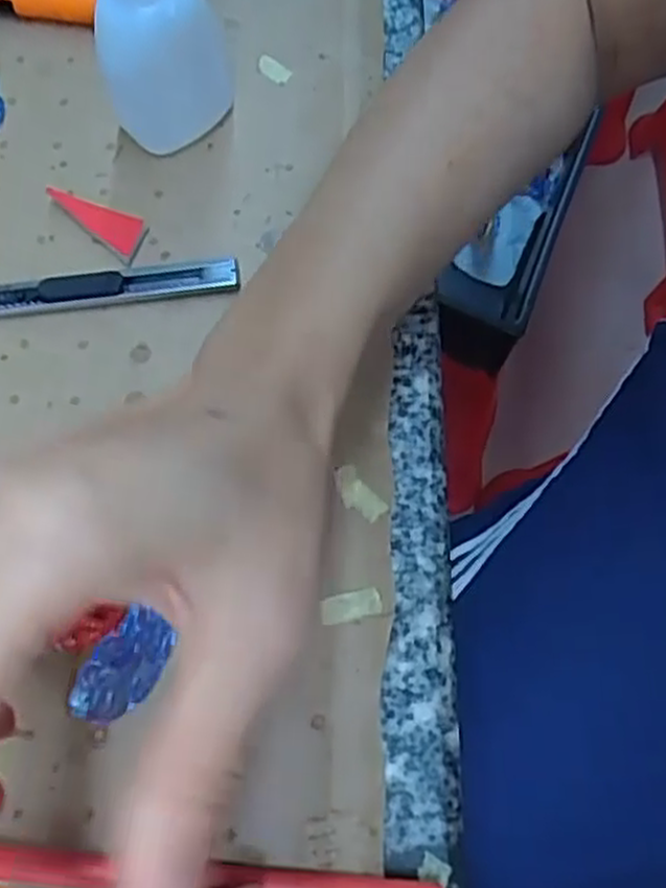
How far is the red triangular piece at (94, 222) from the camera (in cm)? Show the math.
Edge pixels: (48, 186), (138, 248)
Real size: about 3.9 cm
Apparent size = sqrt((138 - 48)^2 + (248 - 186)^2) = 109 px
Focal length: about 810 px
Distance = focal length * real size / apparent size = 810 * 3.9 / 109 = 29.0 cm
